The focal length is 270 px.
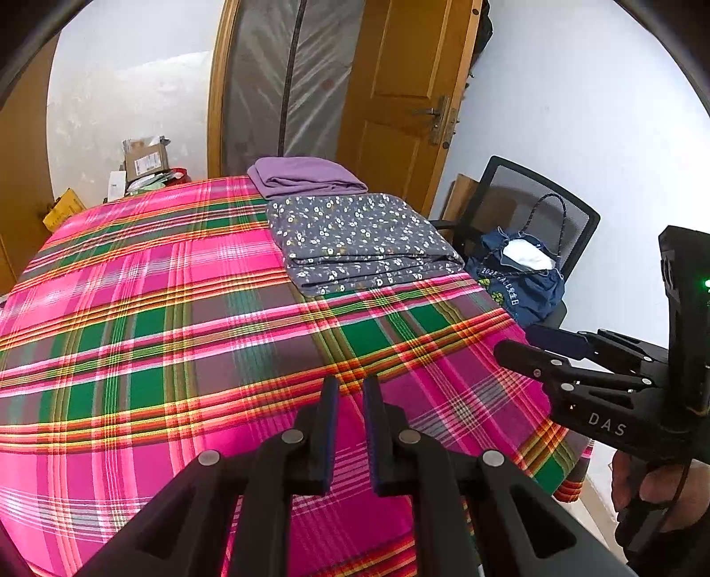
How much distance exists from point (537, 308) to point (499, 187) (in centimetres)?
43.9

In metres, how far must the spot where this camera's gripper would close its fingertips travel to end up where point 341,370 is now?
0.086

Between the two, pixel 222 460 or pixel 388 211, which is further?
pixel 388 211

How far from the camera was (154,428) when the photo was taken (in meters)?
0.144

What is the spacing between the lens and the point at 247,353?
209 millimetres

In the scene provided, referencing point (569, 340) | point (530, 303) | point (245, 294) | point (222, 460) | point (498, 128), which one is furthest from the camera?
point (498, 128)

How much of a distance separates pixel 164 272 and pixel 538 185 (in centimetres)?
96.9

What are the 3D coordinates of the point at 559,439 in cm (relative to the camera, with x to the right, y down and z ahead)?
(19.7, 12.1, 18.1)

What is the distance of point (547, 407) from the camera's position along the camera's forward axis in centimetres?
21.0

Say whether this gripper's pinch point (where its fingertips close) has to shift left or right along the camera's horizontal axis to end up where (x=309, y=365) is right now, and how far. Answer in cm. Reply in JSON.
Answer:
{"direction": "left", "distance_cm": 3.4}

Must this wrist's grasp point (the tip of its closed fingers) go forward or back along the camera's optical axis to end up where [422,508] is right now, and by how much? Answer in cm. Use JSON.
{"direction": "back", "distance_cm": 8.1}

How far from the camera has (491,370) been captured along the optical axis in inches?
9.38

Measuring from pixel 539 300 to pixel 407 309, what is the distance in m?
0.539

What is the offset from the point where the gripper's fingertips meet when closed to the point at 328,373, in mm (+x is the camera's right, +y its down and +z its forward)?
(-18, 14, 80)

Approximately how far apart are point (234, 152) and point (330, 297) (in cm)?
156.6

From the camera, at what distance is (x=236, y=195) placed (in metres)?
0.456

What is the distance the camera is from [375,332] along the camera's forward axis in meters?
0.253

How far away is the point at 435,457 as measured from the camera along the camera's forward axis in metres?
0.066

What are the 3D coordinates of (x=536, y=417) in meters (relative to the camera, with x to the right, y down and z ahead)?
(0.175, 0.100, 0.200)

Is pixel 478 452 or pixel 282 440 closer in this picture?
pixel 282 440

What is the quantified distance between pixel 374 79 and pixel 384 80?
12.5 centimetres

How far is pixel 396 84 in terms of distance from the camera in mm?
883

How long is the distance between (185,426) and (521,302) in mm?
767

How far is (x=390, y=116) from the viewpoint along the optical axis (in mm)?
992

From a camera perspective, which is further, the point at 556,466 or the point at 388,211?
the point at 388,211

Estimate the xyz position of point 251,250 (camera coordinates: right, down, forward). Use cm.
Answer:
(-12.6, -7.5, 31.7)

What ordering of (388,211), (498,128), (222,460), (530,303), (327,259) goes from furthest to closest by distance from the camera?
(498,128) > (530,303) > (388,211) > (327,259) > (222,460)
